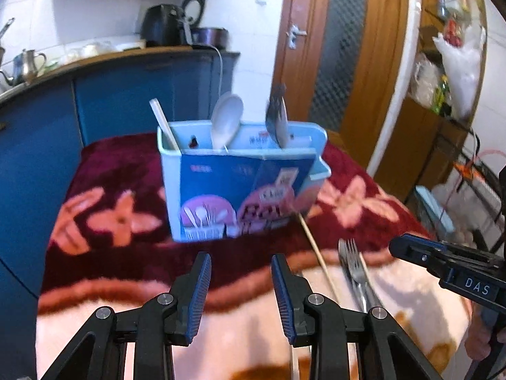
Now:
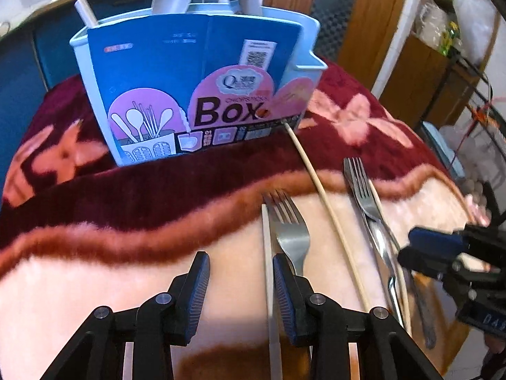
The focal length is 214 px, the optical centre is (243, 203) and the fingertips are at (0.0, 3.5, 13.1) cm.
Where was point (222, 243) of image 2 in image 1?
[259, 300]
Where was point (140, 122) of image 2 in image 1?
[204, 216]
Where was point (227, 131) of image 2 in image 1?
[260, 223]
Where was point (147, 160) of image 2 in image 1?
[200, 240]
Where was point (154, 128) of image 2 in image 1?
[212, 220]
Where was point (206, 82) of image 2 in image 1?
[253, 195]
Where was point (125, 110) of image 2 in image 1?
[195, 207]
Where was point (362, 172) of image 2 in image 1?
[354, 248]
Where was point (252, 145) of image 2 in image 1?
[276, 232]
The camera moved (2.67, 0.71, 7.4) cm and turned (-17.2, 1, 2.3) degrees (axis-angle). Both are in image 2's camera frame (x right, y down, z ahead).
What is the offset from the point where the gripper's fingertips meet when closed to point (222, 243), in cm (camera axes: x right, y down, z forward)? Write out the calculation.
Match in image 1: (259, 300)
Lens distortion: too large to triangulate
Estimated depth: about 12.8 cm
Right of the camera = (x - centre x) * depth / focal length = (222 - 243) * 12.8 / 214 = -1.3 cm
Down from the camera = (y - centre y) * depth / focal length = (243 - 203) * 12.8 / 214 = 2.4 cm
From the fingertips = (right, down, depth) - fingertips = (-1.3, 2.4, 12.8) - (0.0, 3.5, 13.1) = (-1.3, -1.1, -0.3) cm
Between the fingers? maybe
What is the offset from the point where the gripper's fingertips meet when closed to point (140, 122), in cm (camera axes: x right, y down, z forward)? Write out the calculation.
Match in image 1: (204, 216)
Lens distortion: too large to triangulate
Estimated depth: about 12.4 cm
Right of the camera: about -6.8 cm
Down from the camera: about -5.4 cm
From the fingertips = (right, down, depth) - fingertips = (-6.8, -5.4, 12.4) - (0.0, 3.5, 13.1) = (-6.8, -8.9, -0.7) cm
Between the fingers? no
